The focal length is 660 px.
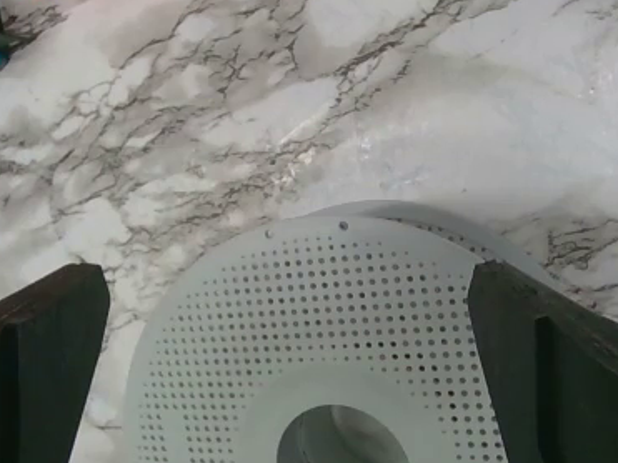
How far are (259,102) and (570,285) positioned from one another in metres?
0.165

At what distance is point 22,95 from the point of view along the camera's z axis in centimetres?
37.2

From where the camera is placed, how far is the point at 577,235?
0.273 m

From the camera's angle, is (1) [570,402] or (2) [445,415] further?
(2) [445,415]

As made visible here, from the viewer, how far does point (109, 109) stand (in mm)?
351

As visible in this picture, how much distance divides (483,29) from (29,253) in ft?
0.922

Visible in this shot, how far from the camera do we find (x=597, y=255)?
0.271 metres

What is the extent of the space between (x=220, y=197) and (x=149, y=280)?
64 mm

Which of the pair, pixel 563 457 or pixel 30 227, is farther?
pixel 30 227

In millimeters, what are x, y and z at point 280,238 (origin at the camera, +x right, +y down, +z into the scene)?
(-11, 3, 249)

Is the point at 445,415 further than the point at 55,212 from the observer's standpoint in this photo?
No

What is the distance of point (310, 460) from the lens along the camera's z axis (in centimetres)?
27.1

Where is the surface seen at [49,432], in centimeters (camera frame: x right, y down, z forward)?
(-4.7, 3.6, 12.0)

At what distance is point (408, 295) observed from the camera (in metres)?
0.233

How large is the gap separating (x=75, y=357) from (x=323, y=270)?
123 mm

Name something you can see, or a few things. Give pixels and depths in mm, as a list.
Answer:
- spool (325,342): 247 mm

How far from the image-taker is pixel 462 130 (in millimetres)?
284

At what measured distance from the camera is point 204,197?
336mm
